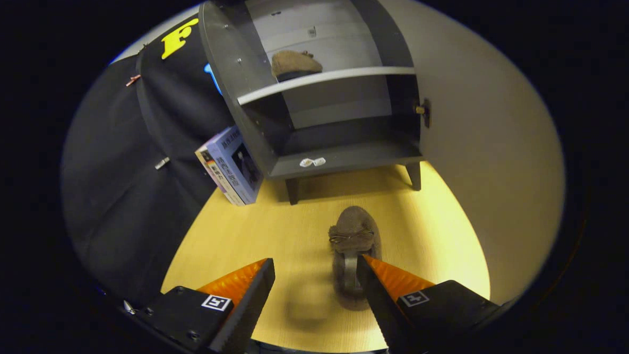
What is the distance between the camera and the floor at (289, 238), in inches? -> 15.5in
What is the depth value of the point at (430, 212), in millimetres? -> 345mm
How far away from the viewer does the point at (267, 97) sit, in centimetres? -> 41.4cm
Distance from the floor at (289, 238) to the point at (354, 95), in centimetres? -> 52.1cm
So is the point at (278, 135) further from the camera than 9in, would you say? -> yes
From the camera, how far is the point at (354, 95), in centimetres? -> 49.8cm
